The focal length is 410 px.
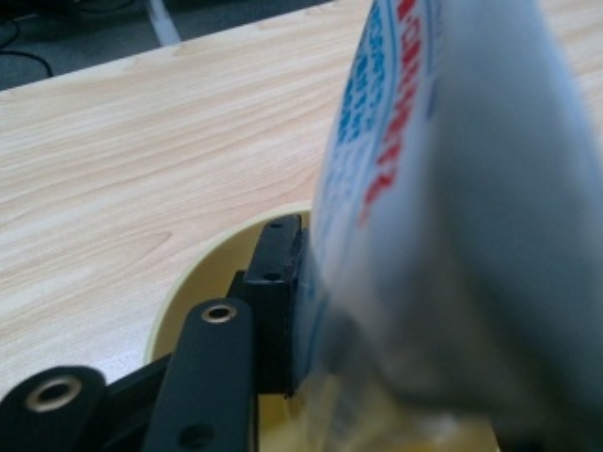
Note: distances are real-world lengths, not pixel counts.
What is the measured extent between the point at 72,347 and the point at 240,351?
17.6 centimetres

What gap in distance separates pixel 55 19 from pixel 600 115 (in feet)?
5.837

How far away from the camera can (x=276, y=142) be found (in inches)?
10.77

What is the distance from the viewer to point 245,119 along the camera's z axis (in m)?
0.286

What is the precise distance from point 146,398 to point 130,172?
22.1 cm

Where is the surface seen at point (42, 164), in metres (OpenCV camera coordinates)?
(-0.164, -0.039, 0.264)

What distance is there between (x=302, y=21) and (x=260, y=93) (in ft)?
0.323

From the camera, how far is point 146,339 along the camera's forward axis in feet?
0.659

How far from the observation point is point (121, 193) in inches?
9.89

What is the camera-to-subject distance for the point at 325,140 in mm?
275

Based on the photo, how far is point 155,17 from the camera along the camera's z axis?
1.452m

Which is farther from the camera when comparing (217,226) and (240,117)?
(240,117)

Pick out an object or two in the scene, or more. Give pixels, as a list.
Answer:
- packet (464,234)

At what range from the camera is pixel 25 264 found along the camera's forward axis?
225 mm

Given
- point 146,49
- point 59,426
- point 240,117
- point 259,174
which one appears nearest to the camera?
point 59,426

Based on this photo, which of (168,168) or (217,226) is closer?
(217,226)

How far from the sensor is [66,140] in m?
0.276

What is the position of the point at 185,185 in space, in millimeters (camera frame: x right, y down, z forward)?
(-71, -25, 254)
